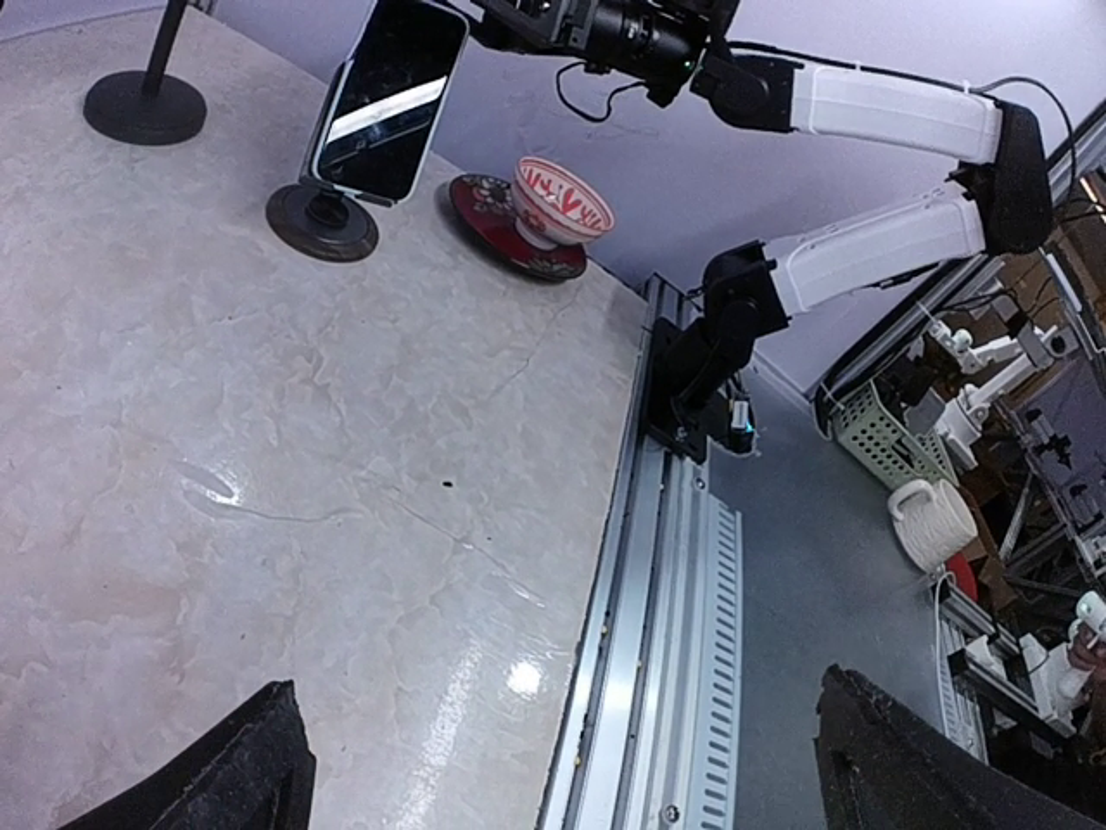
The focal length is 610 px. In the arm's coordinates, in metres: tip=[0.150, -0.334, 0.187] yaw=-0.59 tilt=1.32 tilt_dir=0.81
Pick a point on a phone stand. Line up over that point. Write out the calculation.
Phone stand: at (317, 220)
Spot straight below the gripper: (320, 818)
Offset right in the image ≈ -0.106 m
Offset up in the image ≈ 0.376 m
Image right, in the arm's axes = (cos(yaw), sin(yaw)) = (cos(-0.59), sin(-0.59)) = (0.831, -0.556)
Image up, in the arm's axes = (-sin(yaw), cos(yaw)) = (0.556, 0.831)
Move = offset right × image right + offset up × image up = -0.106 × (0.831, -0.556) + 0.376 × (0.556, 0.831) = (0.121, 0.371) m
Goal = tip + move = (0.150, -0.334) + (0.121, 0.371) = (0.271, 0.037) m
Length of the move = √(0.121² + 0.371²) = 0.390 m
Lined up to begin with (within 0.02 m)? 0.390 ≥ 0.02, so no
